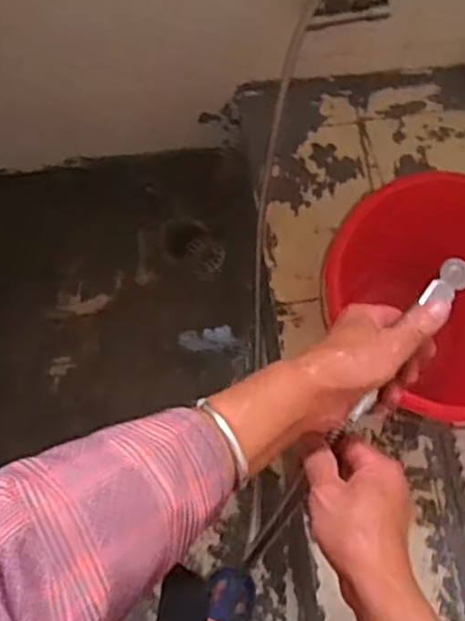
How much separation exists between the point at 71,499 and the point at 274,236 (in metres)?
0.796

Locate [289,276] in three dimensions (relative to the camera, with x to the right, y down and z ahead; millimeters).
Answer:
(92, -55, 1088)

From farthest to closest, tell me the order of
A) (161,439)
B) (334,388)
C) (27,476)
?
(334,388) → (161,439) → (27,476)

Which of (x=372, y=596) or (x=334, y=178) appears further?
(x=334, y=178)

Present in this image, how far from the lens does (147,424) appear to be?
0.392 m

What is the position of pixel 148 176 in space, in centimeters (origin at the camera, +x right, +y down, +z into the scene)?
(-16.5, -26.8, 136.1)

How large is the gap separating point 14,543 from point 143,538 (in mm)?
65

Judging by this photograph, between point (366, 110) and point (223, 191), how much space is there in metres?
0.343

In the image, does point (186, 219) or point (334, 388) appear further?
point (186, 219)

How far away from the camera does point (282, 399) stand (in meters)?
0.413

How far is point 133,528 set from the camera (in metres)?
0.349

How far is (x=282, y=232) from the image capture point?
109.6 cm

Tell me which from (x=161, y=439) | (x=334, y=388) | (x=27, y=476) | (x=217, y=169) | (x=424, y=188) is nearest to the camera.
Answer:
(x=27, y=476)

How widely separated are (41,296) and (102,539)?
1072 mm

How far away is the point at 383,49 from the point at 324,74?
0.360ft

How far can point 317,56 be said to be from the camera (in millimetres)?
1085

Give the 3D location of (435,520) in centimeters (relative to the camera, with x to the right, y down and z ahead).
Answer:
(29.5, 30.3, 99.4)

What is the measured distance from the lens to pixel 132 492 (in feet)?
1.168

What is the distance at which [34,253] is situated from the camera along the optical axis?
1.371m

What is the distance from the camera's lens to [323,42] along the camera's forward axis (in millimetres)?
1074

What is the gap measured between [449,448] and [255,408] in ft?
2.301

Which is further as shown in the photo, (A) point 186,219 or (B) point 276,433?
(A) point 186,219

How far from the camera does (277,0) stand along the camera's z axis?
4.263 feet
